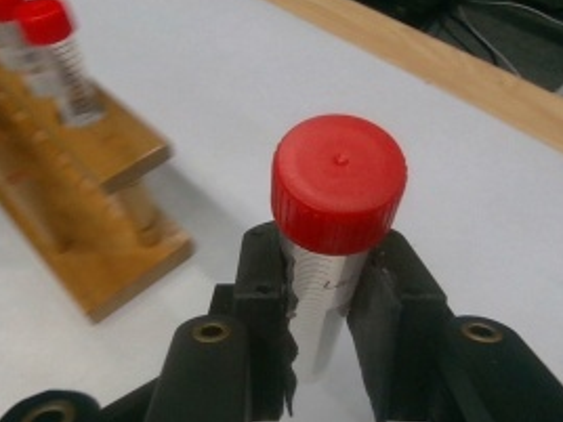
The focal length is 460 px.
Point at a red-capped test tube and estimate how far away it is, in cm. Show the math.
Position in the image: (40, 13)
Edge pixels: (42, 69), (79, 53)
Size in the image = √((79 − 42)² + (69 − 53)²) = 40 px
Physical size ≈ 1.6 cm
Distance = focal length × physical size / size in the image = 460 × 1.6 / 40 = 18.4 cm
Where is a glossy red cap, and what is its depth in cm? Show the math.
Position in the image: (339, 162)
Edge pixels: (339, 116), (339, 255)
Size in the image = 255 − 116 = 139 px
Physical size ≈ 2.2 cm
Distance = focal length × physical size / size in the image = 460 × 2.2 / 139 = 7.3 cm
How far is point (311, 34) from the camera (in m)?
0.411
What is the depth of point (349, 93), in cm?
36.1
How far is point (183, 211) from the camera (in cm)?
28.9
